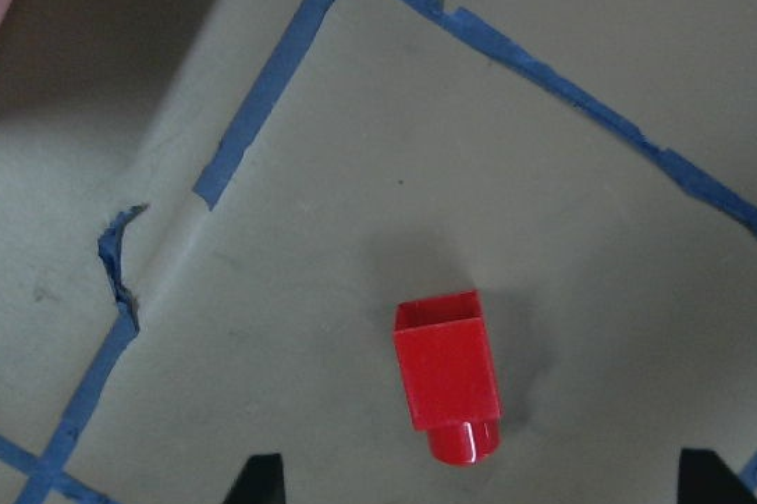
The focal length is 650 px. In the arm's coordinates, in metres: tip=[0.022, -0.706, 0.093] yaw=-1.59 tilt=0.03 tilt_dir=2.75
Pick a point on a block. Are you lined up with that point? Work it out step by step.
Block: at (447, 375)
Going straight down, the gripper lands at: (467, 381)
Error right in the picture ≈ -0.007 m
Error up in the picture ≈ 0.002 m
Picture right, in the arm's axes = (cos(yaw), sin(yaw)) = (cos(-1.59), sin(-1.59)) = (-0.019, -1.000)
Picture up, in the arm's axes = (-sin(yaw), cos(yaw)) = (1.000, -0.019)
Move = error right × picture right + error up × picture up = -0.007 × (-0.019, -1.000) + 0.002 × (1.000, -0.019) = (0.002, 0.007) m
Goal = tip + move = (0.022, -0.706) + (0.002, 0.007) = (0.024, -0.699) m
Length of the move = √(0.002² + 0.007²) = 0.007 m
Lined up (within 0.02 m)? 0.007 < 0.02, so yes
